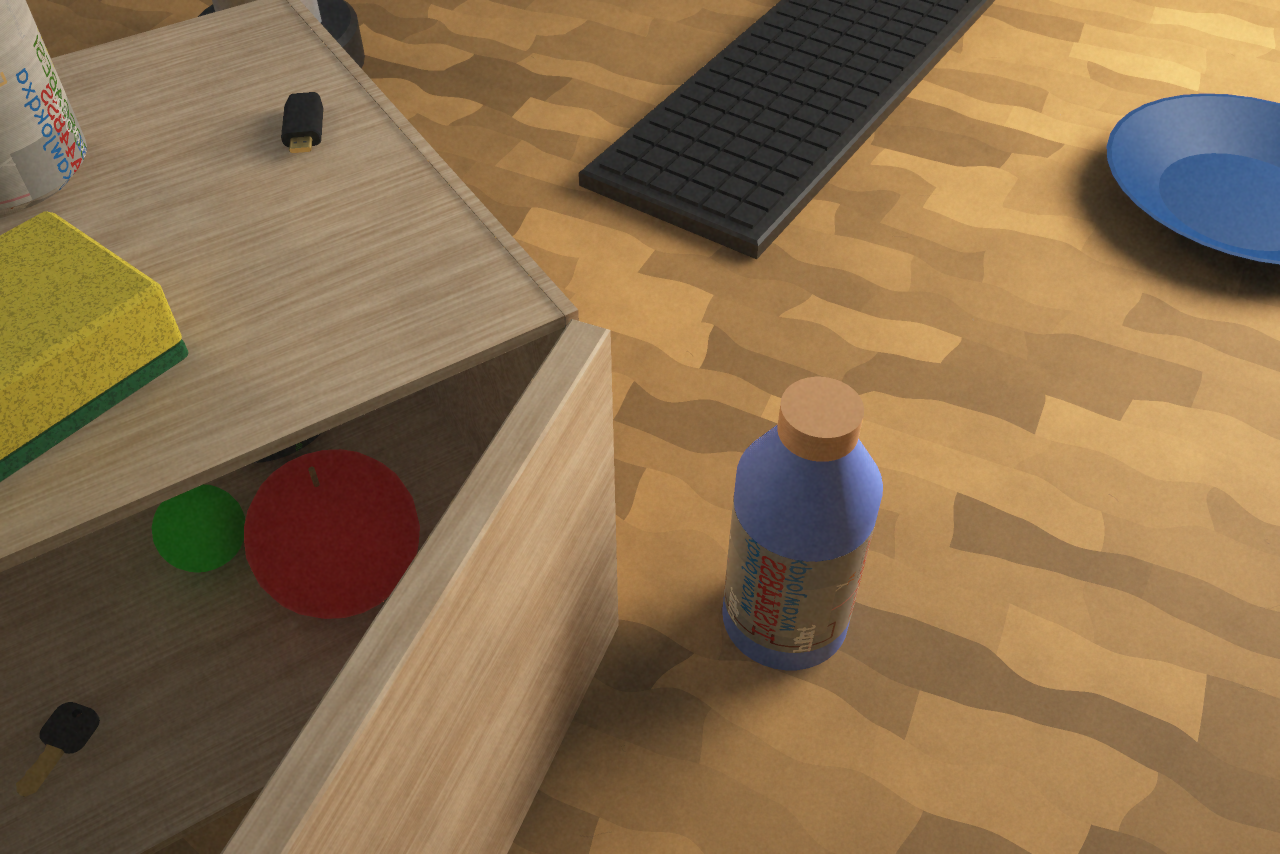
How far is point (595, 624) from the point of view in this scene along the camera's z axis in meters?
0.46

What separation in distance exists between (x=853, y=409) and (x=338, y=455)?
221 millimetres

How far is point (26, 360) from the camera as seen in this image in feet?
1.03

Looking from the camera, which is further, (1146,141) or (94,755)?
(1146,141)

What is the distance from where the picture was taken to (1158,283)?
2.166ft

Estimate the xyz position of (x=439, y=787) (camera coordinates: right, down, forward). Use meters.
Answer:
(-0.060, 0.108, 0.340)

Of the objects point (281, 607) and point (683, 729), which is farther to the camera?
point (281, 607)

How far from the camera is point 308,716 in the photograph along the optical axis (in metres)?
0.47

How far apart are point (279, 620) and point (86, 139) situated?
0.21 m

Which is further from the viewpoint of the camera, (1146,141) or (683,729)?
(1146,141)

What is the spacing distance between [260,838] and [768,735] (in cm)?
25.9

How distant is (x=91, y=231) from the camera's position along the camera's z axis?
0.40 m

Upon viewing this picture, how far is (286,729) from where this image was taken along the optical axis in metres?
0.47

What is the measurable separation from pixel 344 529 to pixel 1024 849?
29.7 cm

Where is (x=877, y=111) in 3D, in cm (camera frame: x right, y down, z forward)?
(15.8, -21.0, 75.4)

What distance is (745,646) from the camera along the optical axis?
1.615 feet

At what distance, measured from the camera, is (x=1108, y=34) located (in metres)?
0.85
